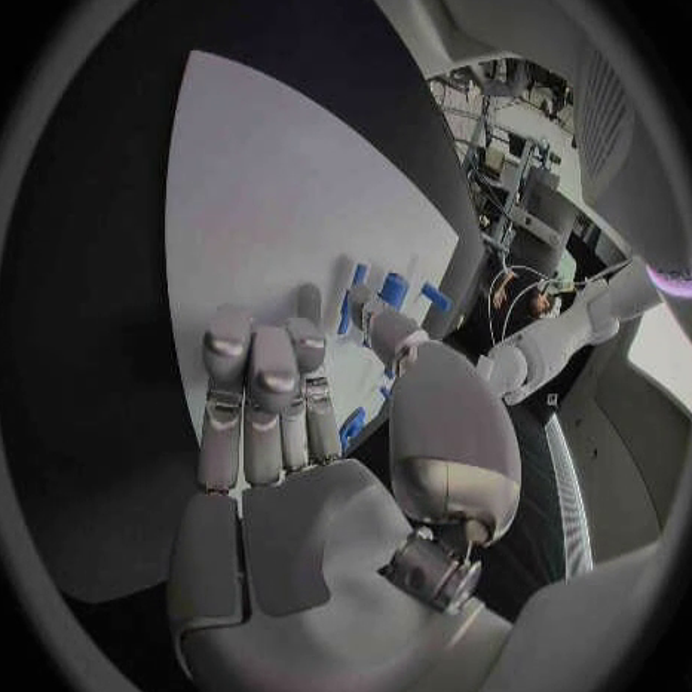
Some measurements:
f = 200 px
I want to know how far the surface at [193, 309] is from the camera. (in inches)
around 3.4 inches
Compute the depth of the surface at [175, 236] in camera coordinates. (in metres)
around 0.064 metres
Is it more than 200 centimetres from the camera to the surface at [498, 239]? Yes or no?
no
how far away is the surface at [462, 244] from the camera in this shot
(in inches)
around 13.8 inches
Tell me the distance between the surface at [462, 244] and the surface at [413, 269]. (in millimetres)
around 214 millimetres
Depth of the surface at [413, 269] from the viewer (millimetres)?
around 234 millimetres
